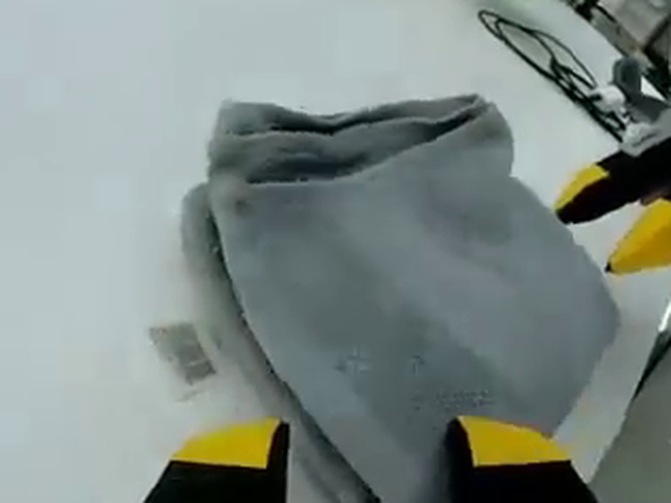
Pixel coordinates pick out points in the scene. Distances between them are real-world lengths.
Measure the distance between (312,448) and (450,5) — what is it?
2.049 ft

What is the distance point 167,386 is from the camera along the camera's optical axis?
147mm

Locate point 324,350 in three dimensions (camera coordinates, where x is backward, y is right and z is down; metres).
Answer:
(-0.133, -0.004, 0.029)

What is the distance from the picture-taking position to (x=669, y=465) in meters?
0.196

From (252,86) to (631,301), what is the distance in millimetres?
340

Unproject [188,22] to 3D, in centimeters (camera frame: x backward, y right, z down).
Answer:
(-27.4, -10.7, -15.6)

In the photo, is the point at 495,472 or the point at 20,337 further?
the point at 20,337

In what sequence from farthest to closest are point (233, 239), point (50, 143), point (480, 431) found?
point (50, 143) → point (233, 239) → point (480, 431)

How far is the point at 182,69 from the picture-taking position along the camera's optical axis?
0.243 m

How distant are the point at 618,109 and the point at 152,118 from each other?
0.698 meters

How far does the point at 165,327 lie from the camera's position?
159mm

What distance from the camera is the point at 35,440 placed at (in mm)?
115

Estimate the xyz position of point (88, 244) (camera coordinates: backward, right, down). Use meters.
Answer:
(-0.163, -0.100, -0.001)

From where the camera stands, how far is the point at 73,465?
4.60 inches

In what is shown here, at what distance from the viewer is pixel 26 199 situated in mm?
158

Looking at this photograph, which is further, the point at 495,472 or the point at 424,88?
the point at 424,88

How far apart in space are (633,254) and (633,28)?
6680 mm

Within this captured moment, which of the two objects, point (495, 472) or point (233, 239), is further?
point (233, 239)

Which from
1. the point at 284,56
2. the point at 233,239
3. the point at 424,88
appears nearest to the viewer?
the point at 233,239

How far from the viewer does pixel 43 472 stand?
0.110 m

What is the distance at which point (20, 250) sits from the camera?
146 mm

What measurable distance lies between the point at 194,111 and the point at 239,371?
142 millimetres

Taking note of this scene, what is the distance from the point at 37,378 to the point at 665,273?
0.527m
